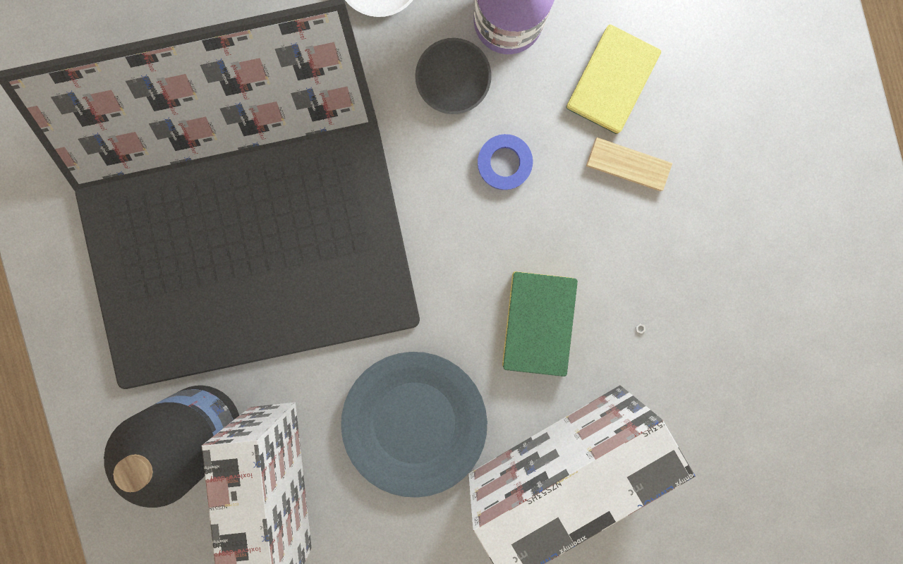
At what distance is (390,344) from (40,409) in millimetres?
1135

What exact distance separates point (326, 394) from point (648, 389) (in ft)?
1.152

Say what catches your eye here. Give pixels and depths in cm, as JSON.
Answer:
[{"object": "sponge", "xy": [540, 323], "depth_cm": 139.8}, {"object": "block", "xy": [628, 164], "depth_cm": 140.5}]

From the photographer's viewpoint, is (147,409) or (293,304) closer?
(147,409)

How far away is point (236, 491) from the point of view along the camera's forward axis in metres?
1.152

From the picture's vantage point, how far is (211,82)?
1.294 meters

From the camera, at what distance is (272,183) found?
1.412m

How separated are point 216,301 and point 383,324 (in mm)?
182

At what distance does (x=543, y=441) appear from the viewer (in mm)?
1362

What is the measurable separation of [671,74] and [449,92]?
242 millimetres

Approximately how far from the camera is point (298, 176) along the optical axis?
141.3 cm

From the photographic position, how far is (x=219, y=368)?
55.87 inches

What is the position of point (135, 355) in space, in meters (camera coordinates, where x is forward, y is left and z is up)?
(1.418, 0.342, -0.080)

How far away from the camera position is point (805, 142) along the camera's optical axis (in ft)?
4.671

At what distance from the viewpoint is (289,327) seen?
1.417 meters

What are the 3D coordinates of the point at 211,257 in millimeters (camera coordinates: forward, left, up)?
(1415, 259, 26)

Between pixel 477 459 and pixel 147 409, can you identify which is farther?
pixel 477 459
